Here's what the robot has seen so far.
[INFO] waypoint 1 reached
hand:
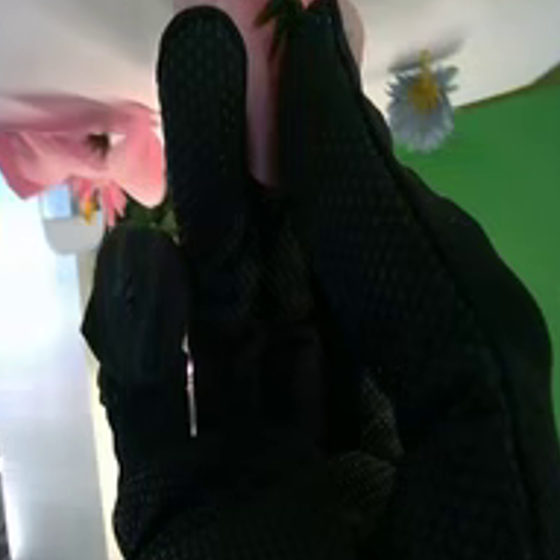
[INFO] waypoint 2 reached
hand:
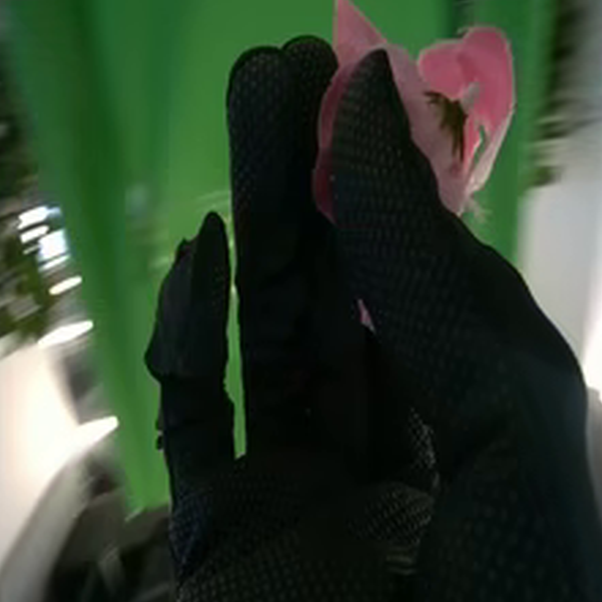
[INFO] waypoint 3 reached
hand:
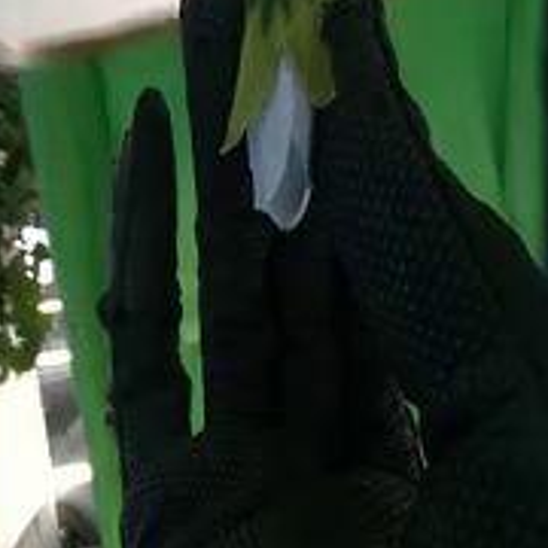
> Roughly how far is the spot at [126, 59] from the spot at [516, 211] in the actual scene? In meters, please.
1.349 m
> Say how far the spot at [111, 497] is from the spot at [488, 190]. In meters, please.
1.436 m
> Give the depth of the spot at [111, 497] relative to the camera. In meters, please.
1.177 m
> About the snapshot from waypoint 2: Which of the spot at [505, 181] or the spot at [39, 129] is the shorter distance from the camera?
The spot at [39, 129]
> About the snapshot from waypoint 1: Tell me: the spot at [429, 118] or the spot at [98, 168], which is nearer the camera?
The spot at [98, 168]
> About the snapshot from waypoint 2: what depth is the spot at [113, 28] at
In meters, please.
1.047 m
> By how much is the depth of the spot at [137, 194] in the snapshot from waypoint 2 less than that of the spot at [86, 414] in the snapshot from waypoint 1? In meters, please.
1.235 m
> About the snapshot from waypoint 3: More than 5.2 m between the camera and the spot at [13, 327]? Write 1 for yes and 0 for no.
0
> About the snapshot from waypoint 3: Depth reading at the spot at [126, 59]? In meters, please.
1.107 m
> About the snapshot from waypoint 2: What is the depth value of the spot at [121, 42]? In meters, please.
1.056 m
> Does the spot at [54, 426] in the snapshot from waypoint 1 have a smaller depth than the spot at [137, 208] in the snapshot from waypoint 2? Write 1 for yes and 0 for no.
0
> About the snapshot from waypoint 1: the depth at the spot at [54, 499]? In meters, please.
2.450 m
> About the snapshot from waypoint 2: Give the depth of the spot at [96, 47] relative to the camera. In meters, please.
1.041 m
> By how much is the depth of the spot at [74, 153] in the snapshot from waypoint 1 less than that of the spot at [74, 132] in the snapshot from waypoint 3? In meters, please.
0.928 m
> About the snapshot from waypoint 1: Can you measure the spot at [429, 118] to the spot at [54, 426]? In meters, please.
2.913 m
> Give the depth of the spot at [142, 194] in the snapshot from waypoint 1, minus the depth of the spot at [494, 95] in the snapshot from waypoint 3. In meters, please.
-0.999 m
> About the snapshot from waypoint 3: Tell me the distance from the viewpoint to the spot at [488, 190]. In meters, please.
1.198 m
